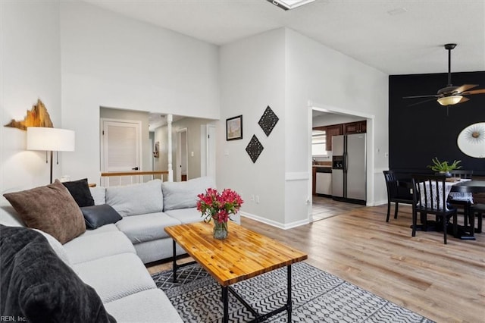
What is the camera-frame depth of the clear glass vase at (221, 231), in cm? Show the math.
Edge pixels: (220, 221), (220, 239)
Actual size across the view ≈ 14.2 cm
Size in the image = 239 - 221 = 18 px
Focal length ≈ 250 px
Distance from the camera = focal length * actual size / size in the image = 250 * 14.2 / 18 = 197.2 cm
